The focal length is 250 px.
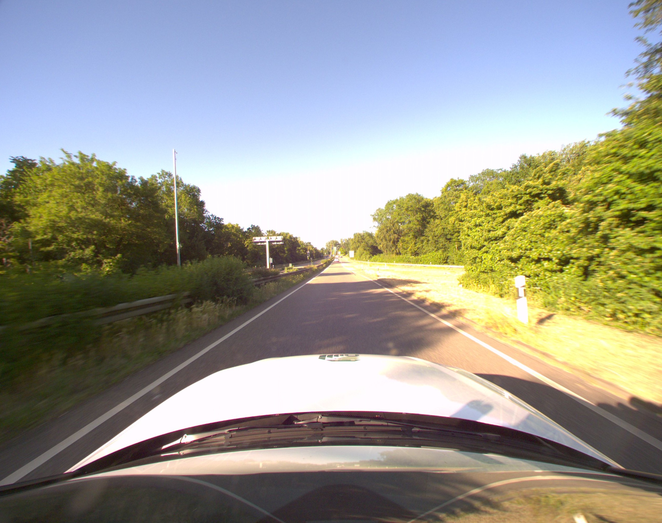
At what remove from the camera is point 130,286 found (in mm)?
4745

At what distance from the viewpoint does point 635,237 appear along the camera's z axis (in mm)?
5859

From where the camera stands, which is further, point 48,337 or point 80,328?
point 80,328

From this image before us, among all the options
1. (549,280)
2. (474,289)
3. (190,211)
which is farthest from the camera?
(190,211)

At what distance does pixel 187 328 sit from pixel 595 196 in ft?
33.5

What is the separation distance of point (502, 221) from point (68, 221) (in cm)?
2523

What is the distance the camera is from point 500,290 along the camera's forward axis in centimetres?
1094

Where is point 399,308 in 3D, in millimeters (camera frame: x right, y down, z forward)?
(2043, 1538, 7980)

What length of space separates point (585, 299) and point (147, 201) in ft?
76.9

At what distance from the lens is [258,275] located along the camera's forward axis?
12704 mm

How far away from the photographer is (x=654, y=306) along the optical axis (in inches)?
224

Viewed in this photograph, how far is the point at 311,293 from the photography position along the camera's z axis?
11923mm

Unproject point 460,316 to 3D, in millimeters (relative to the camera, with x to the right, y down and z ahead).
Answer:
(3246, 1446, 6463)

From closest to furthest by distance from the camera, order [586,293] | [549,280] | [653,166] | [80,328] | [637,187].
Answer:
[80,328], [653,166], [637,187], [586,293], [549,280]

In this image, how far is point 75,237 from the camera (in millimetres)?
15762

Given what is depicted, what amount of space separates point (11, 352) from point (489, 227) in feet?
53.1

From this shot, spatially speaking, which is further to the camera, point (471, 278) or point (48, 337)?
point (471, 278)

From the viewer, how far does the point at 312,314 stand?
7.26 meters

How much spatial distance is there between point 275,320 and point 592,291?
28.1ft

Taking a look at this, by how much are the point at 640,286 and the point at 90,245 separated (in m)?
26.6

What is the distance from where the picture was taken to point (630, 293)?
5.61m

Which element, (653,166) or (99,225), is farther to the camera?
(99,225)

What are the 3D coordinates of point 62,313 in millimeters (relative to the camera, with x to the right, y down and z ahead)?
(-3884, 749, 3524)
